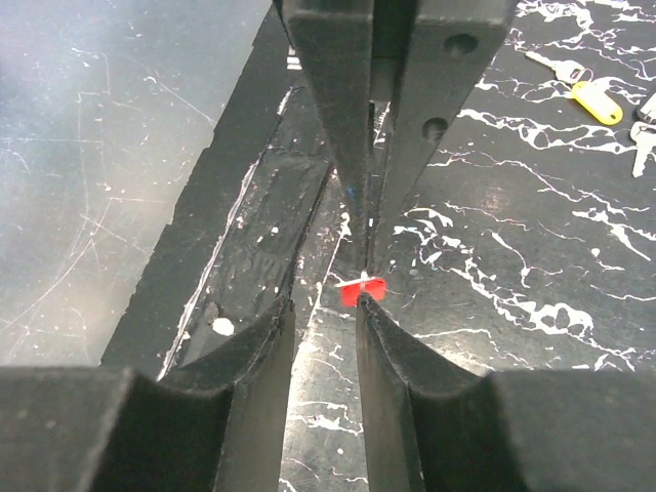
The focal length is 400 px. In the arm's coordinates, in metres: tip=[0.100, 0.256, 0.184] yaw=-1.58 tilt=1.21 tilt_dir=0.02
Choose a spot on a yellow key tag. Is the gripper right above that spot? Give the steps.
Yellow key tag: pixel (590, 96)
Going straight down, the gripper lands at: (343, 350)
Error right in the image ≈ 0.222 m
Error up in the image ≈ 0.214 m
Image right, in the arm's axes = (cos(yaw), sin(yaw)) = (cos(-1.58), sin(-1.58)) = (-0.009, -1.000)
Image up, in the arm's axes = (-sin(yaw), cos(yaw)) = (1.000, -0.009)
Move = error right × image right + error up × image up = 0.222 × (-0.009, -1.000) + 0.214 × (1.000, -0.009) = (0.212, -0.224) m
New position = tip + move = (0.100, 0.256) + (0.212, -0.224) = (0.312, 0.032) m
Length of the move = √(0.212² + (-0.224)²) = 0.308 m
Lined up (within 0.02 m)? 0.308 ≥ 0.02, so no
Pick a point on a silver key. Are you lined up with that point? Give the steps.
Silver key: pixel (570, 71)
Going straight down, the gripper lands at: (343, 350)
Error right in the image ≈ 0.212 m
Error up in the image ≈ 0.246 m
Image right, in the arm's axes = (cos(yaw), sin(yaw)) = (cos(-1.58), sin(-1.58)) = (-0.009, -1.000)
Image up, in the arm's axes = (-sin(yaw), cos(yaw)) = (1.000, -0.009)
Move = error right × image right + error up × image up = 0.212 × (-0.009, -1.000) + 0.246 × (1.000, -0.009) = (0.244, -0.214) m
New position = tip + move = (0.100, 0.256) + (0.244, -0.214) = (0.344, 0.042) m
Length of the move = √(0.244² + (-0.214)²) = 0.325 m
Lined up (within 0.02 m)? 0.325 ≥ 0.02, so no
